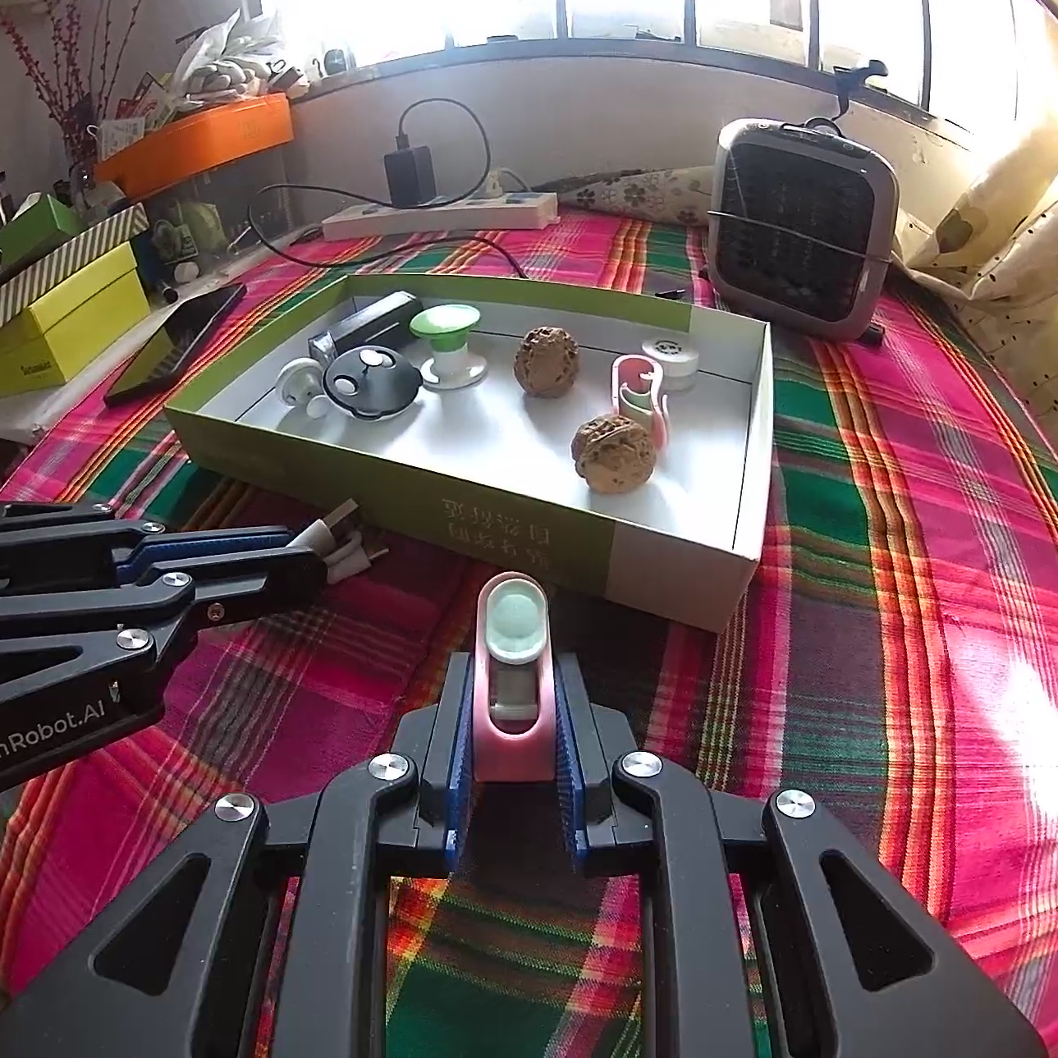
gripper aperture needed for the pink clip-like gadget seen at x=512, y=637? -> 0.7 in
